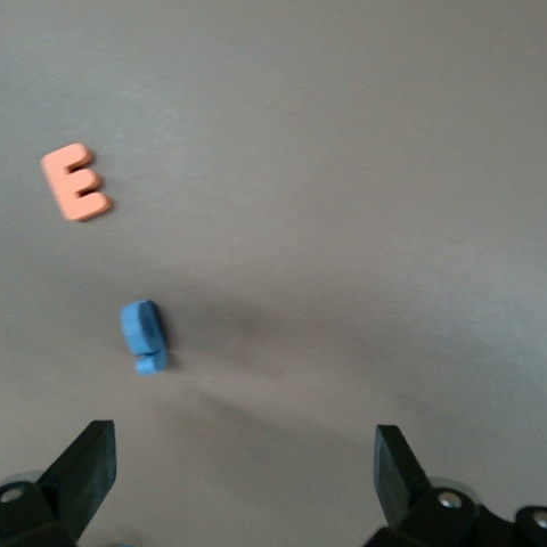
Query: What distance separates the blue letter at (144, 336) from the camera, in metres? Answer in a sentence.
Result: Relative to the camera, the blue letter at (144, 336) sits at a depth of 0.200m.
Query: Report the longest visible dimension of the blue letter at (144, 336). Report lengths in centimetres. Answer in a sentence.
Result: A ruler laid along the blue letter at (144, 336) would read about 3.3cm.
